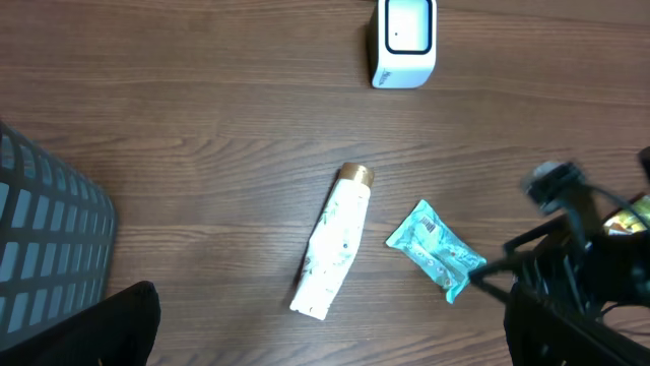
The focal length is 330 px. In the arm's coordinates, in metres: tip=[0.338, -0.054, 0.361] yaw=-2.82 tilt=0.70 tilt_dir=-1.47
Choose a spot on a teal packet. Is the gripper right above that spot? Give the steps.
Teal packet: pixel (423, 237)
Going straight down, the gripper lands at: (277, 267)
Offset right in the picture: about 0.206 m
Offset up in the picture: about 0.044 m
Picture right, in the arm's axes = (cos(yaw), sin(yaw)) = (cos(-2.82), sin(-2.82)) = (-0.949, -0.316)
Picture up, in the arm's axes = (-sin(yaw), cos(yaw)) = (0.316, -0.949)
Move = offset right * picture right + offset up * picture up = 0.206 * (-0.949, -0.316) + 0.044 * (0.316, -0.949) = (-0.182, -0.107) m
New position = tip + move = (0.338, -0.054) + (-0.182, -0.107) = (0.156, -0.161) m
Distance to move = sqrt((-0.182)^2 + (-0.107)^2) = 0.211 m
Lined up (within 0.02 m)? 0.211 >= 0.02, so no
